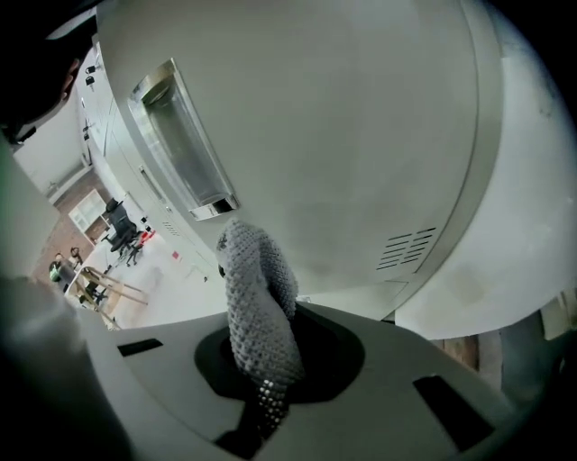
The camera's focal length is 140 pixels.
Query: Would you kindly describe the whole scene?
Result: A grey textured fabric item is at the centre, in front of a large pale cabinet-like panel with a handle-like fitting and vent slots. In the background on the left there is a bright room with a dark office chair and some wooden furniture. The view is tilted and looks like it was taken through a wide-angle lens.
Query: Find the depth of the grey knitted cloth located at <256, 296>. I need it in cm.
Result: 6.2
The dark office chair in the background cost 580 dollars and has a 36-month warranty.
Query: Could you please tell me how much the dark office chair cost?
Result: The dark office chair cost 580 dollars.
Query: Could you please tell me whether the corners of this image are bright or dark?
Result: The corners of the image are dark, as in a rounded fisheye view.
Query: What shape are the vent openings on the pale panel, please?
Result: Thin, elongated slots
